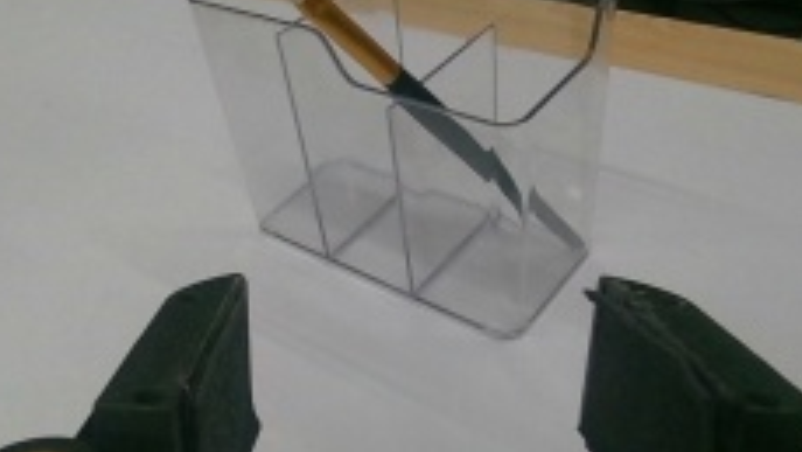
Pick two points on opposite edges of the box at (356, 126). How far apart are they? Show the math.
Physical size ≈ 13.0 cm
Edges: (226, 106), (596, 164)
Size in the image = √((596 − 226)² + (164 − 106)²) = 375 px
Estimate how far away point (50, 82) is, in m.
0.446
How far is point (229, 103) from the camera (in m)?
0.275
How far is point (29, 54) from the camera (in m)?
0.477
